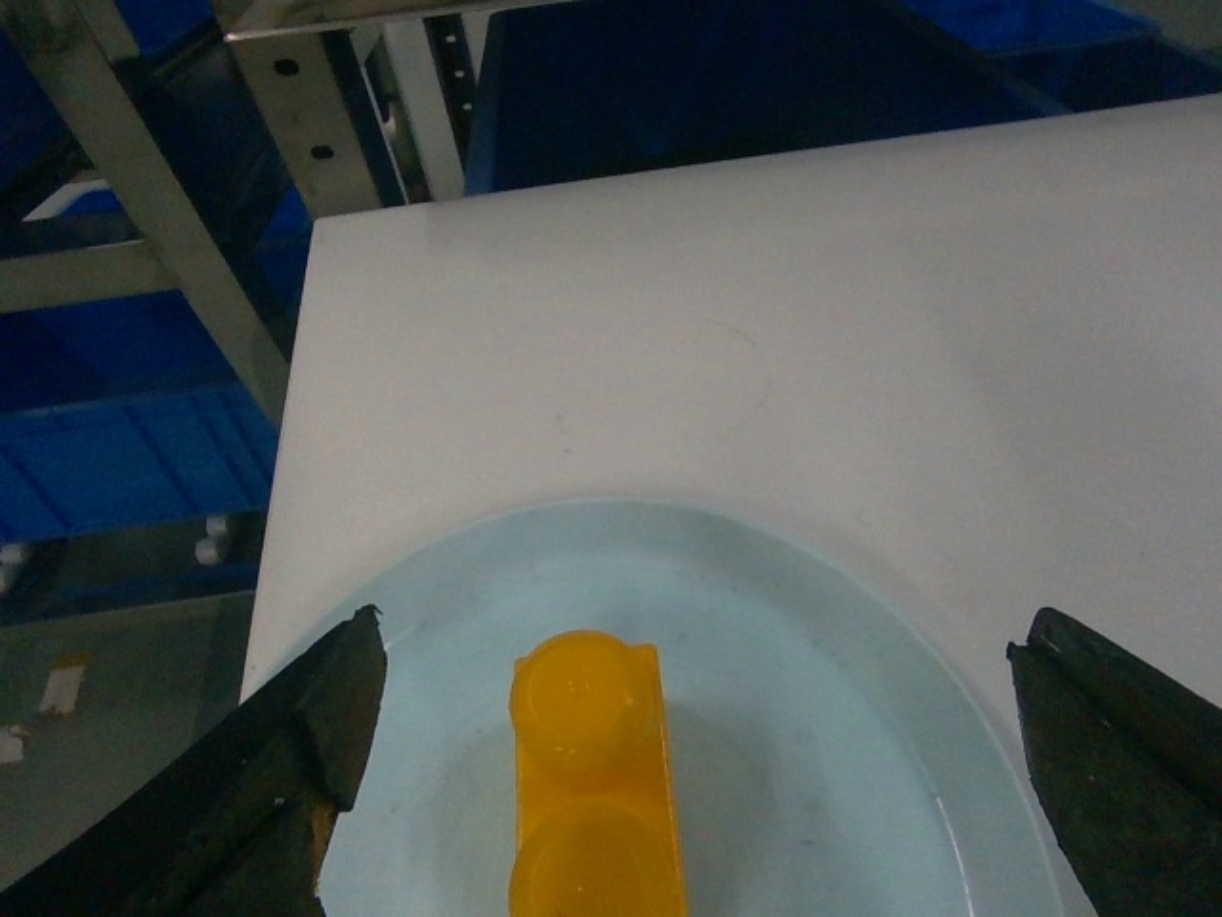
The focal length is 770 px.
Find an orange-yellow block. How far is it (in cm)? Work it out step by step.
Position in the image: (594, 784)
Edges: (516, 773), (671, 773)
Apparent span = 671 - 516 = 155 px
Physical span: about 2.9 cm
Distance from the camera = focal length * physical span / apparent span = 770 * 2.9 / 155 = 14.4 cm
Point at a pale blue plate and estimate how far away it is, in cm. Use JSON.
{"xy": [841, 767], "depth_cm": 18.3}
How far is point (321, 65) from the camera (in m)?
0.414
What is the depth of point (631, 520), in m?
0.215
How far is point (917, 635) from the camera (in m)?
0.187
